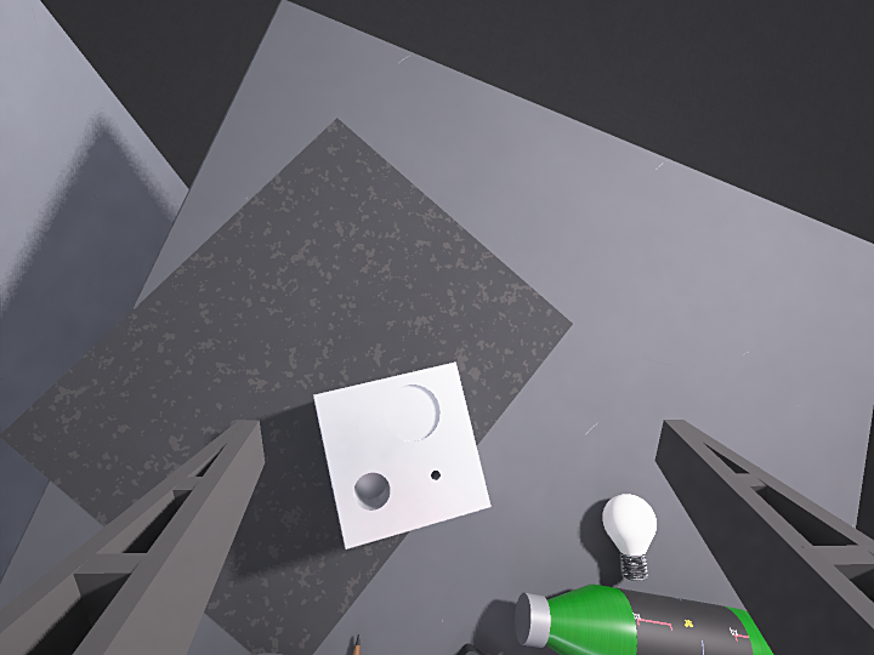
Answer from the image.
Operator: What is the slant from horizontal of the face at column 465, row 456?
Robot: 0 degrees.
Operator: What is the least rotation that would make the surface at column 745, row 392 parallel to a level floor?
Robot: 0 degrees.
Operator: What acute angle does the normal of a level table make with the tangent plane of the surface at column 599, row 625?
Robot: 56 degrees.
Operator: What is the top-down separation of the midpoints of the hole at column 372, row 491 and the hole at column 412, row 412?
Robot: 2 inches.
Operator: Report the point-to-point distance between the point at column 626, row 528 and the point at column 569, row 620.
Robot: 3 inches.
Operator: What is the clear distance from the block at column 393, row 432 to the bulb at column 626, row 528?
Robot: 4 inches.
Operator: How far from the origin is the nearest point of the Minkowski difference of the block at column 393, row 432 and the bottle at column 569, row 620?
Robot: 3 inches.
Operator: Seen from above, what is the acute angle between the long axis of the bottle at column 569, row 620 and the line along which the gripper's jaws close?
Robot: 11 degrees.
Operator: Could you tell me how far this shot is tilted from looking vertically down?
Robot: 13 degrees.
